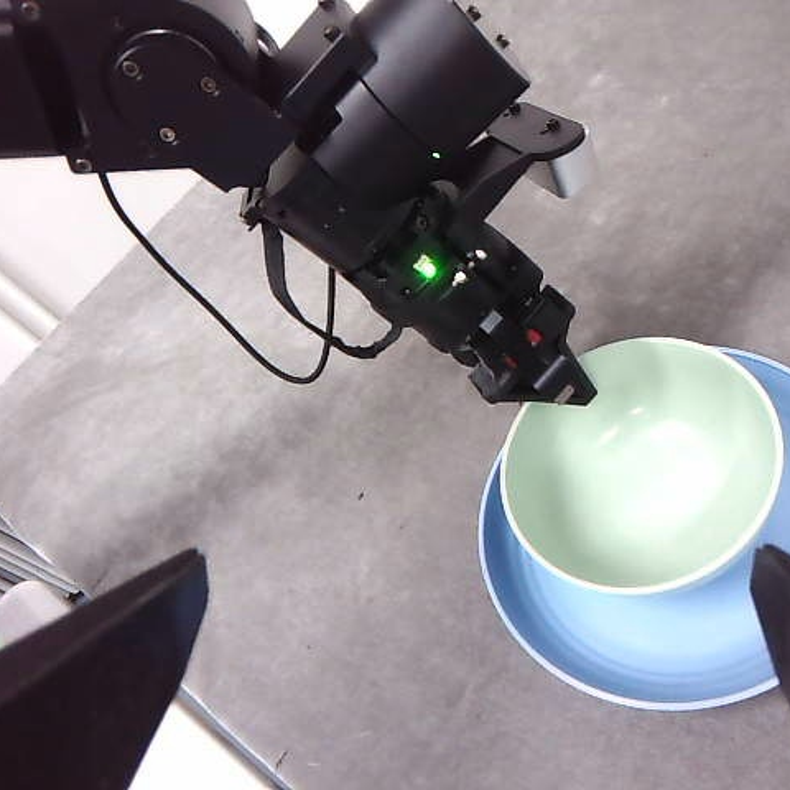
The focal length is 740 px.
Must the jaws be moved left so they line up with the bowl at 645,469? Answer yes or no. no
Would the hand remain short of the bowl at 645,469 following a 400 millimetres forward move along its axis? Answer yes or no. no
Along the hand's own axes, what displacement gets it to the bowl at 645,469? right: 91 millimetres, down: 114 millimetres and forward: 259 millimetres
